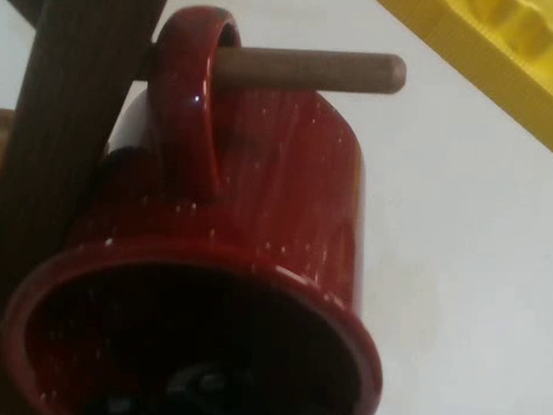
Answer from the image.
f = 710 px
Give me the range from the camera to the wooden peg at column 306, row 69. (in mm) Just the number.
164
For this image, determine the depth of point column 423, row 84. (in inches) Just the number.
18.7
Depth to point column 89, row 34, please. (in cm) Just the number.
15.4
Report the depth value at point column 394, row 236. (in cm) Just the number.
38.0
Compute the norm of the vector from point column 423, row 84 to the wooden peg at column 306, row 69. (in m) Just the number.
0.329
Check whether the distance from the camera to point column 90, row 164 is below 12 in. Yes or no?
Yes.
